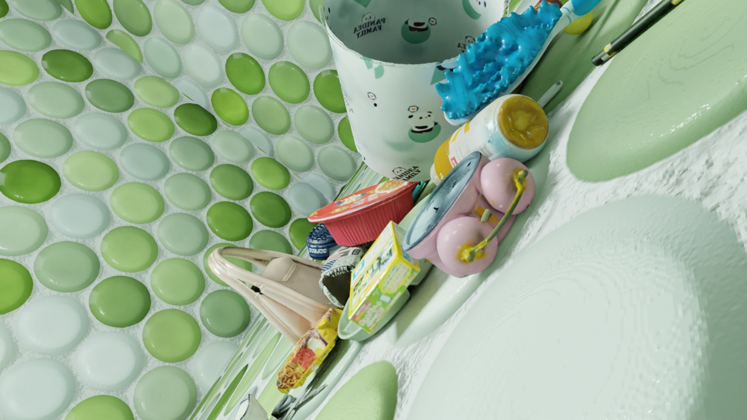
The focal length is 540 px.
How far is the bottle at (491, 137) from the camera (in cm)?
59.6
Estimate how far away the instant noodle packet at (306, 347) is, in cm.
75.8
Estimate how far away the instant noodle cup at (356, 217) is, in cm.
86.7
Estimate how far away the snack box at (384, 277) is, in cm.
60.0
